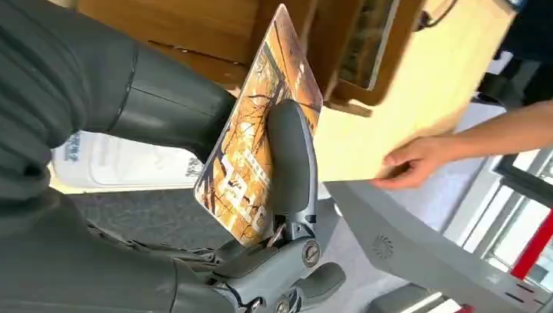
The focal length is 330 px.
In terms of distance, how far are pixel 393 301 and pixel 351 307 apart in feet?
1.691

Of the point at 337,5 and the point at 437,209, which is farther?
the point at 437,209

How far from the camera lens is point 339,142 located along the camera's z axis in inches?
16.72

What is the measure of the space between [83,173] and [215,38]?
13.2cm

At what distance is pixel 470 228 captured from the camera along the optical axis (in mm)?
3048

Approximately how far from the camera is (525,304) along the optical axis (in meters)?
0.921

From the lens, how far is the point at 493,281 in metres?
1.014

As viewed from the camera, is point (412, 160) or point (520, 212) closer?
point (412, 160)

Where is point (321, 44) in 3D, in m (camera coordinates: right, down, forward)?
(0.028, -0.068, 0.200)

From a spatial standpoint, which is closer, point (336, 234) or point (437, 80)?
point (437, 80)

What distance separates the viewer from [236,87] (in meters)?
0.191

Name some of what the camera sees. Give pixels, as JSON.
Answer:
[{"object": "card", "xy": [254, 161]}]

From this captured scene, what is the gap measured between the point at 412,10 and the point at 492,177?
3.320 m

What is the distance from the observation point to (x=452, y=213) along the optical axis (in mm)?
3124

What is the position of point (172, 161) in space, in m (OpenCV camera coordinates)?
(-0.083, 0.004, 0.269)

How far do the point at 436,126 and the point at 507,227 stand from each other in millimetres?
3567

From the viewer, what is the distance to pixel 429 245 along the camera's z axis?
115.5cm

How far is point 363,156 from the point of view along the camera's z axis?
1.548 ft
